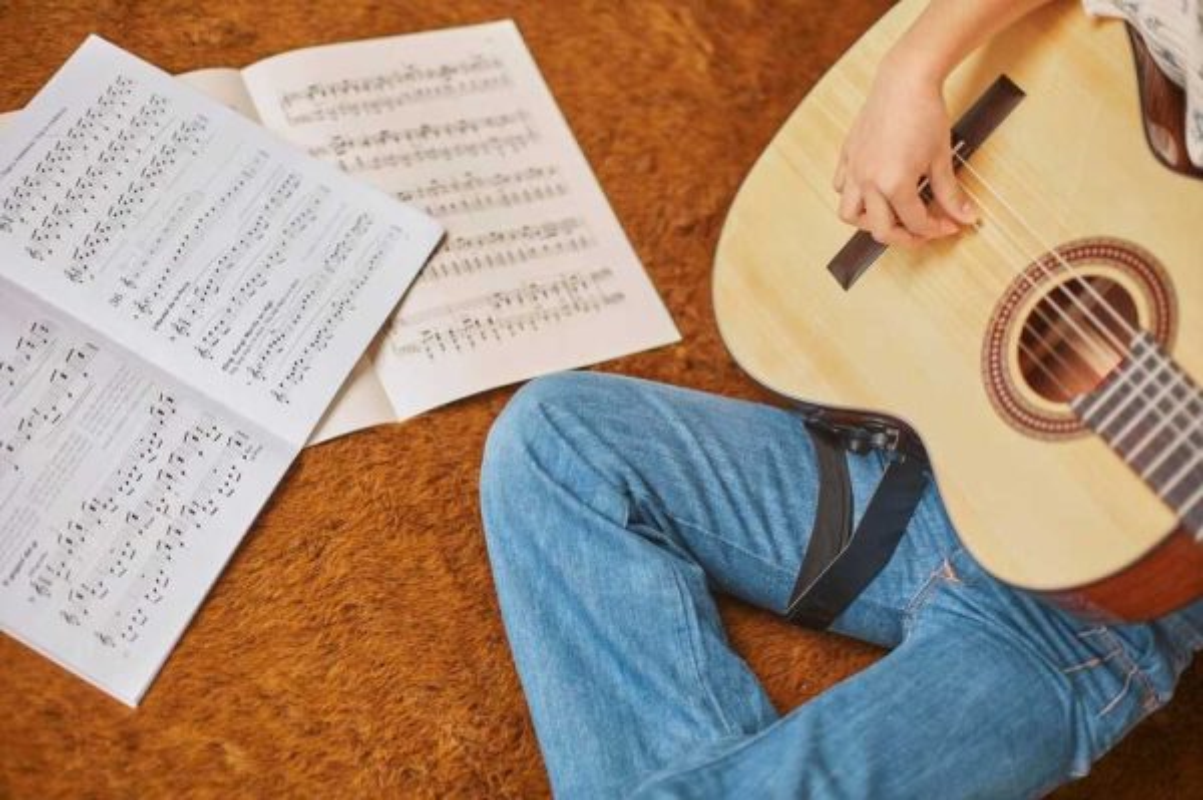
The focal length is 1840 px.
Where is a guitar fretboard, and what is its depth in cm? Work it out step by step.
Location: (1153, 426)
Endpoints: (1125, 359), (1201, 538)
Apparent size = √((1201 − 1125)² + (538 − 359)²) = 194 px
Physical size ≈ 11.3 cm
Distance = focal length × physical size ÷ apparent size = 1840 × 11.3 ÷ 194 = 107.2 cm
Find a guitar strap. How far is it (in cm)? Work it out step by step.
Location: (845, 544)
Endpoints: (811, 626), (895, 454)
Apparent size = √((895 − 811)² + (626 − 454)²) = 191 px
Physical size ≈ 13.1 cm
Distance = focal length × physical size ÷ apparent size = 1840 × 13.1 ÷ 191 = 126.2 cm
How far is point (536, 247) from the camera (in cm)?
150.1
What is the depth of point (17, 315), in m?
1.34
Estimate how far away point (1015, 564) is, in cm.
112.8
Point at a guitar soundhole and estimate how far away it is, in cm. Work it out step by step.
Location: (1069, 329)
Endpoints: (997, 410), (1143, 249)
Apparent size = √((1143 − 997)² + (410 − 249)²) = 217 px
Physical size ≈ 13.6 cm
Distance = focal length × physical size ÷ apparent size = 1840 × 13.6 ÷ 217 = 115.3 cm
